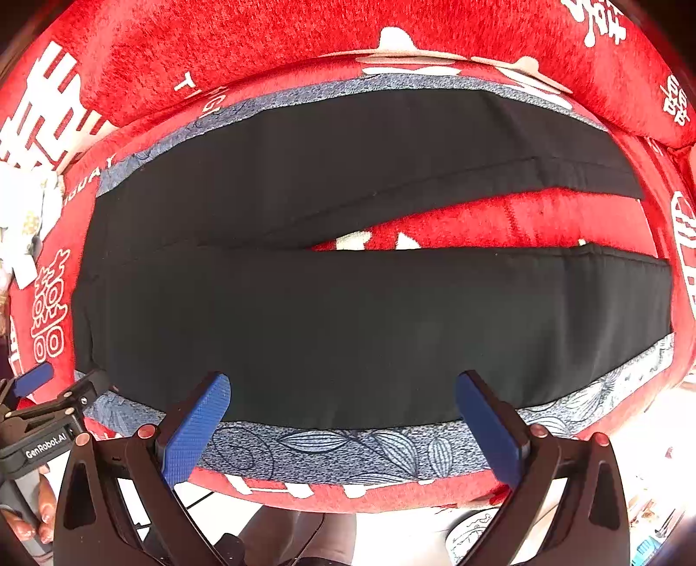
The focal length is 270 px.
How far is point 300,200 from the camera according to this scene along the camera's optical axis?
227 mm

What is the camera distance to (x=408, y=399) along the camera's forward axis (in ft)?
0.603

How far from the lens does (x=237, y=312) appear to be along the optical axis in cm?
20.9

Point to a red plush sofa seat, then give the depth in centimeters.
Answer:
[544,213], 19.9 centimeters

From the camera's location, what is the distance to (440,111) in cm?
21.7

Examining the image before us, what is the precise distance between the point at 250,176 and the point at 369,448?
0.273m

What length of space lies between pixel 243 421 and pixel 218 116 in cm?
36.5

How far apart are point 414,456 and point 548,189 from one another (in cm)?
28.0

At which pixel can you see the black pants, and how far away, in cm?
[370, 331], 19.3 cm

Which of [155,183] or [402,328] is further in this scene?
[155,183]

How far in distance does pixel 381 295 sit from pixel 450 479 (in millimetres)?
181

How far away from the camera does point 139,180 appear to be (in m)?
0.277

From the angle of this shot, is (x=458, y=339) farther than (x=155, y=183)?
No

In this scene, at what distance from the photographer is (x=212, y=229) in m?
0.239

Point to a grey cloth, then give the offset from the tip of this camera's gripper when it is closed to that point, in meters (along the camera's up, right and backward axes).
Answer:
(348, 449), offset (-0.085, 0.000, -0.059)

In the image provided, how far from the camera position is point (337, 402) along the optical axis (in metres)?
0.190

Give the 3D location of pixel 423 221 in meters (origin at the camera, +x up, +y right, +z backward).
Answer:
(0.063, 0.065, -0.216)

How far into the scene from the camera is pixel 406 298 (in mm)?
193

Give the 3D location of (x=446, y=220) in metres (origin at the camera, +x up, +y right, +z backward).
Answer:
(0.065, 0.086, -0.214)
